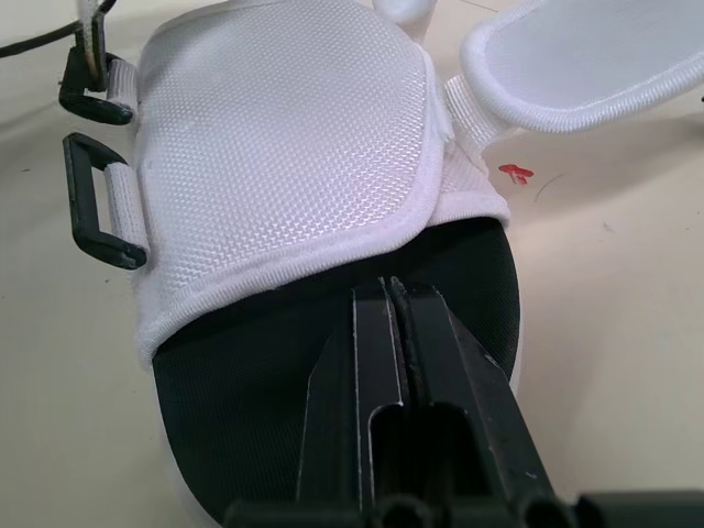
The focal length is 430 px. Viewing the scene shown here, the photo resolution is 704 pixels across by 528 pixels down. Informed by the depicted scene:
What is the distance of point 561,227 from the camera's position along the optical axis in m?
0.137

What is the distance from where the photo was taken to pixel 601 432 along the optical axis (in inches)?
3.73

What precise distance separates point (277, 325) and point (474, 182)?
0.065 m

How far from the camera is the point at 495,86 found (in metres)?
0.115

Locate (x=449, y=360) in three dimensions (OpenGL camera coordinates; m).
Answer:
(0.014, -0.014, -0.065)

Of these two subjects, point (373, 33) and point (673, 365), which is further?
point (373, 33)

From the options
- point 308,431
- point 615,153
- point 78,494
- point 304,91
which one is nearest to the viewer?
point 308,431

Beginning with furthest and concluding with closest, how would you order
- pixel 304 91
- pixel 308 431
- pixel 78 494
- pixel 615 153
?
pixel 615 153
pixel 304 91
pixel 78 494
pixel 308 431

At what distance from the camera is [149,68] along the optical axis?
0.435 ft

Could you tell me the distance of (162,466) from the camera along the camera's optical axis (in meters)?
0.096

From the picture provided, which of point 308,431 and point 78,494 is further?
point 78,494

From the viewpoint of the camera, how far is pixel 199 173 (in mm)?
109

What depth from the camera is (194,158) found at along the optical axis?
0.112 m

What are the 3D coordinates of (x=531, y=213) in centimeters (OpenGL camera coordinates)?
(5.8, 1.7, -14.2)

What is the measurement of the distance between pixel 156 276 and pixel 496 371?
0.264 feet

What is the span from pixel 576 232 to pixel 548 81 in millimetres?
47

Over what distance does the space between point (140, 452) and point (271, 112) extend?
0.090 meters

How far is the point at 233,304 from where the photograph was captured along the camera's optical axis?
0.338 ft

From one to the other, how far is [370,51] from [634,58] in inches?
2.68

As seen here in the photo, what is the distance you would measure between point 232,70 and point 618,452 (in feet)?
0.450

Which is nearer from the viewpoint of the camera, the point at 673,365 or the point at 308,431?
the point at 308,431

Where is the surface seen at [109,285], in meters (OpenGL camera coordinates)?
(-0.077, -0.007, -0.135)

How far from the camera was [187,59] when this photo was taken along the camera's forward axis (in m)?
0.129
